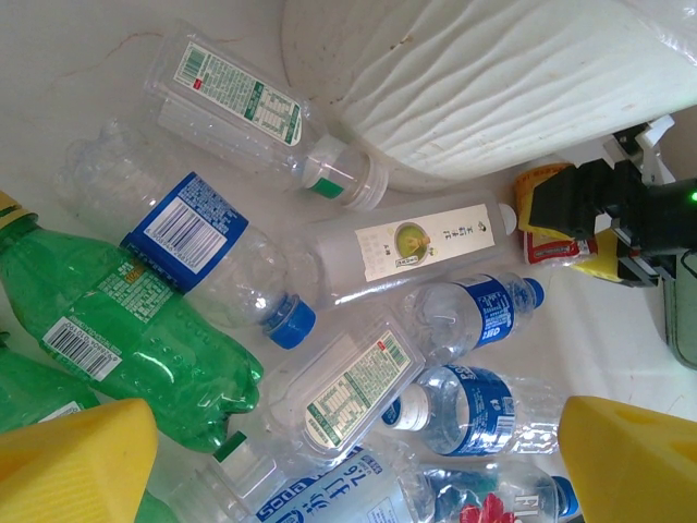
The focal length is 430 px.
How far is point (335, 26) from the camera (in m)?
0.252
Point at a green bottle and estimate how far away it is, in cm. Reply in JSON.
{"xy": [95, 307], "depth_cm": 18.7}
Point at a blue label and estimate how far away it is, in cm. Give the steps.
Location: (192, 228)
Edge pixels: (153, 269), (220, 196)
Size in pixels = √((220 − 153)² + (269 − 196)²) = 99 px
Real size ≈ 5.2 cm
Depth = focal length × real size / size in pixels = 430 × 5.2 / 99 = 22.6 cm
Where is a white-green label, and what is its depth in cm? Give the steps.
Location: (209, 75)
Edge pixels: (182, 59), (301, 129)
Size in pixels = √((301 − 182)² + (129 − 59)²) = 138 px
Real size ≈ 7.3 cm
Depth = focal length × real size / size in pixels = 430 × 7.3 / 138 = 22.7 cm
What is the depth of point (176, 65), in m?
0.221
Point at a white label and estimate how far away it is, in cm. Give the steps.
Location: (395, 247)
Edge pixels: (419, 216), (431, 263)
Size in pixels = √((431 − 419)² + (263 − 216)²) = 49 px
Real size ≈ 3.3 cm
Depth = focal length × real size / size in pixels = 430 × 3.3 / 49 = 29.0 cm
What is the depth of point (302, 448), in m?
0.227
